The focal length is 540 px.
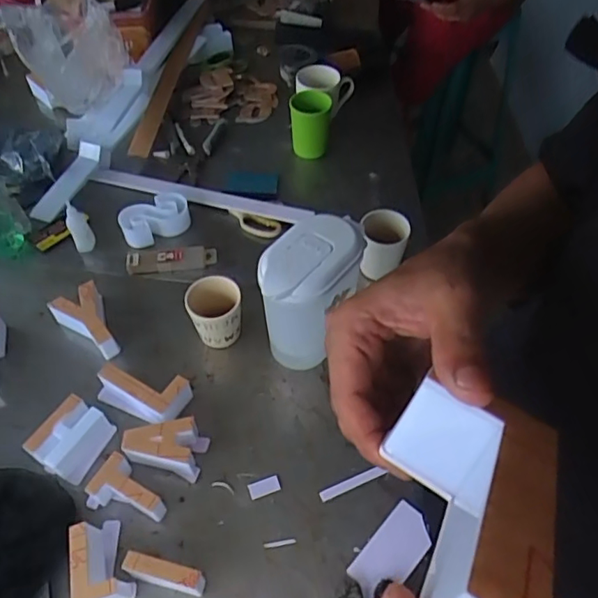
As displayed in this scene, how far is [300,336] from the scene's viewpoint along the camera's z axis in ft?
2.232

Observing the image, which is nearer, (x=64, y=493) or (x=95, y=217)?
(x=64, y=493)

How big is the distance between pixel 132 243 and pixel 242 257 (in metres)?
0.184

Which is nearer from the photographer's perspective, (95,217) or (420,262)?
(420,262)

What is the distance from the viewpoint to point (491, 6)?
114.9 cm

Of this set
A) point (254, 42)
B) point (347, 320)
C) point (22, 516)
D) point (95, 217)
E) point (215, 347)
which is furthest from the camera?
point (254, 42)

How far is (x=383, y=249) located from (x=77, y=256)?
0.497m

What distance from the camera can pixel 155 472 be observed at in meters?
0.688

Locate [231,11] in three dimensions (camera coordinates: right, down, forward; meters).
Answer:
(-0.162, -0.691, 1.303)

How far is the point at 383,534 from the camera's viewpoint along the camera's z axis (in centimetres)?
61.9

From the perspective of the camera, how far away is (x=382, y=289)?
27.4cm

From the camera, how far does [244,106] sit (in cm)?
112.8

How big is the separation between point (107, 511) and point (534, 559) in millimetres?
605

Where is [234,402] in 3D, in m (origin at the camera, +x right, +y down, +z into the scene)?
(-0.087, 0.140, 0.735)

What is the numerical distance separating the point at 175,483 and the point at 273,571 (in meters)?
0.159

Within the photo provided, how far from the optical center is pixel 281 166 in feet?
3.321

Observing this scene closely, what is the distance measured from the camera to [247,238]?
93.8cm

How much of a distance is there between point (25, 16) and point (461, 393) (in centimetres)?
112.9

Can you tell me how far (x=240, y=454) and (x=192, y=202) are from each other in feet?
1.518

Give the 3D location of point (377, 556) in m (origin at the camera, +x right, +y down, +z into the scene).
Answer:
(0.088, 0.288, 0.607)

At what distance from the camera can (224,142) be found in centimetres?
105.5

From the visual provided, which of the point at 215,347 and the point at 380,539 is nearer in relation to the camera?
the point at 380,539

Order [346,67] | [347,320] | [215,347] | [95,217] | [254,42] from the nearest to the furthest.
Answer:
[347,320] → [215,347] → [95,217] → [346,67] → [254,42]
